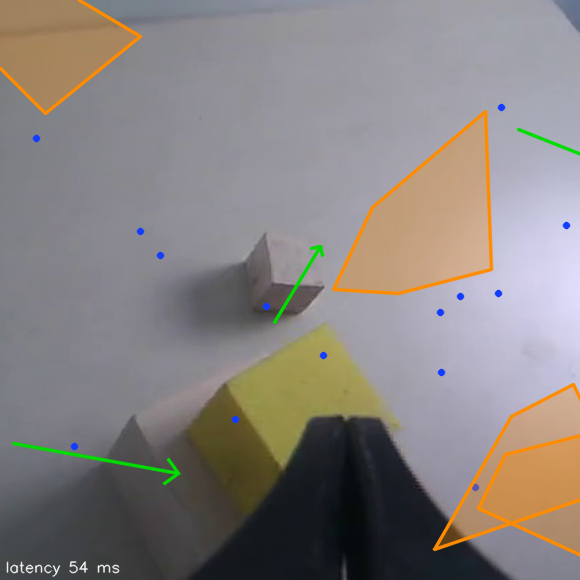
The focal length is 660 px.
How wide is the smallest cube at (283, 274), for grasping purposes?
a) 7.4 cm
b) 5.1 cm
b
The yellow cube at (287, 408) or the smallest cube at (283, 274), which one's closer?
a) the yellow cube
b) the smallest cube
a
